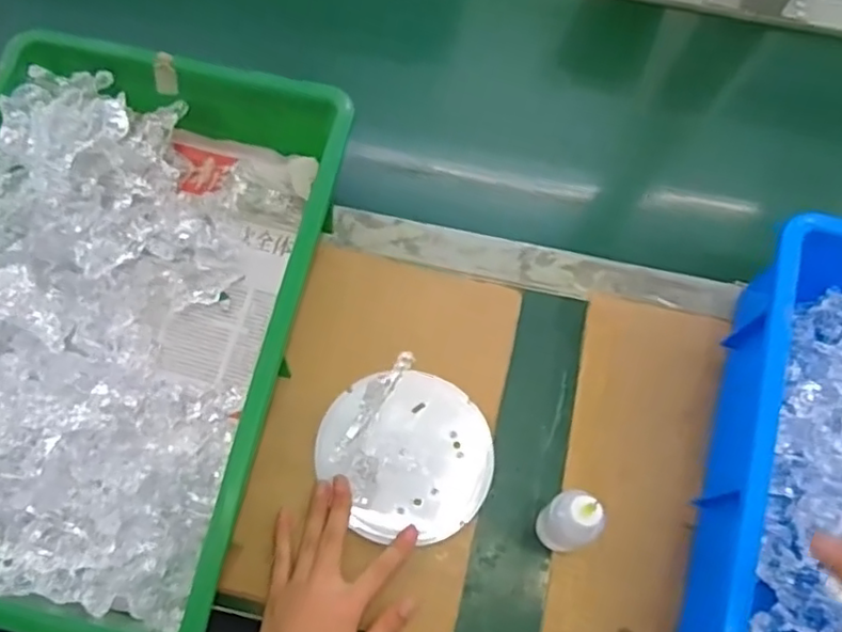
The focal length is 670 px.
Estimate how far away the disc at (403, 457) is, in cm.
49.8
